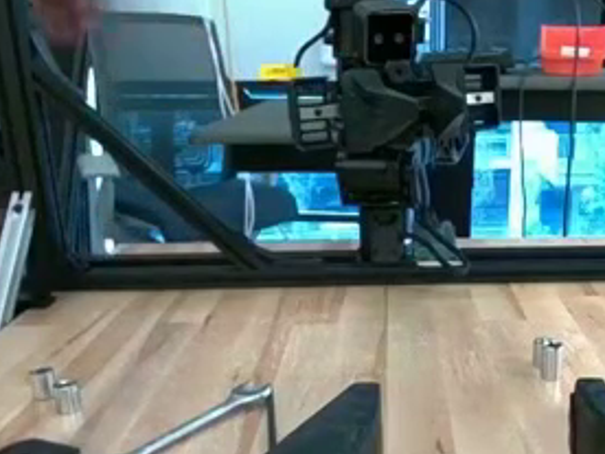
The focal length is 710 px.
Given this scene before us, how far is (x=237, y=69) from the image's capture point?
122.37 inches

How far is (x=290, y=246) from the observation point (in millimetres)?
880

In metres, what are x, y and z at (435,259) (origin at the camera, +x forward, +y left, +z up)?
(0.777, -0.149, -0.037)

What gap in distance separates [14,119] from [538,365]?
55.2 cm

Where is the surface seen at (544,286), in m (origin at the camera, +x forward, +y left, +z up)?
(0.734, -0.262, -0.063)

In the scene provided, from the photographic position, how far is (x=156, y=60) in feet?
8.021

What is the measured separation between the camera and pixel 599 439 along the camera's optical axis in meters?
0.084

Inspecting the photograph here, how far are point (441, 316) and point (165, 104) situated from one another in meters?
1.949

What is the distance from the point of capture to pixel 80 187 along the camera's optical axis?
81.8cm

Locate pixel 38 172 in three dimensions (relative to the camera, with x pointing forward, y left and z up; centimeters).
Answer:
(76.7, 25.9, 5.2)

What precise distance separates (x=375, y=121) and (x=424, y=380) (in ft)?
0.664

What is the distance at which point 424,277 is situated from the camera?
76.1 centimetres

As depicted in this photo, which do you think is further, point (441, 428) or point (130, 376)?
point (130, 376)

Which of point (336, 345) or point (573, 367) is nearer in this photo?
point (573, 367)

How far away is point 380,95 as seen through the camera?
54.1 centimetres

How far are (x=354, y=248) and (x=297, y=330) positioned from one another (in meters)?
0.217

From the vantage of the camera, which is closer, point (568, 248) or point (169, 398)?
point (169, 398)

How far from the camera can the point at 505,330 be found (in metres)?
0.620

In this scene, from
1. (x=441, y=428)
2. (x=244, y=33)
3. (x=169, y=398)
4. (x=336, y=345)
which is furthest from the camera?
(x=244, y=33)

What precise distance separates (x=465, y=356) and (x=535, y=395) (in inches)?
3.42

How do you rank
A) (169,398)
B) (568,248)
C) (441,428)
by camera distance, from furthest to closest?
(568,248) > (169,398) > (441,428)

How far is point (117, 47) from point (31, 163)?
69.45 inches

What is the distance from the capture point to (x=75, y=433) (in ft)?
1.635
